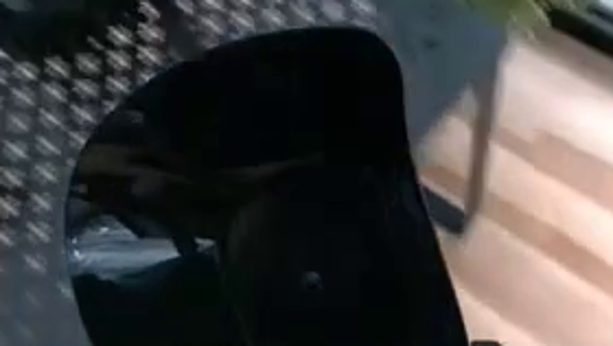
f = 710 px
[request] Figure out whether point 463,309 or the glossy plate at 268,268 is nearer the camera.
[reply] the glossy plate at 268,268
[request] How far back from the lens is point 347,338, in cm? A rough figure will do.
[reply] around 13 cm
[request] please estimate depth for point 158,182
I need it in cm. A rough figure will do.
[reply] around 14 cm
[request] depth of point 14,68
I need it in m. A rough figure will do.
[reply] around 0.28 m
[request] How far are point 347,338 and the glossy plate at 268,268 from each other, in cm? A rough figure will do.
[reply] around 2 cm
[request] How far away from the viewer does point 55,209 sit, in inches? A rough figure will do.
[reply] around 10 in
